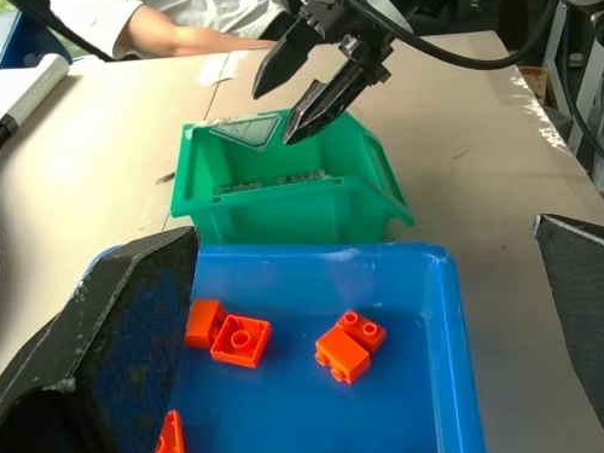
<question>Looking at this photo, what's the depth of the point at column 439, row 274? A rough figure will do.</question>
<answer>The point at column 439, row 274 sits about 27 centimetres away.</answer>
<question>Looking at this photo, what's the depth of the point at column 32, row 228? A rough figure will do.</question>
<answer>The point at column 32, row 228 sits about 44 centimetres away.</answer>
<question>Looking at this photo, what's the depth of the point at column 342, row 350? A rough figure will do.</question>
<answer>The point at column 342, row 350 sits about 29 centimetres away.</answer>
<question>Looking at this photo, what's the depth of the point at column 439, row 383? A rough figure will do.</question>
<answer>The point at column 439, row 383 sits about 27 centimetres away.</answer>
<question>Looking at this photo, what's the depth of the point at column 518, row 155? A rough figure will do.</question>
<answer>The point at column 518, row 155 sits about 44 centimetres away.</answer>
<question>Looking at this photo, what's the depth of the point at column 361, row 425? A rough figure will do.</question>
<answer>The point at column 361, row 425 sits about 27 centimetres away.</answer>
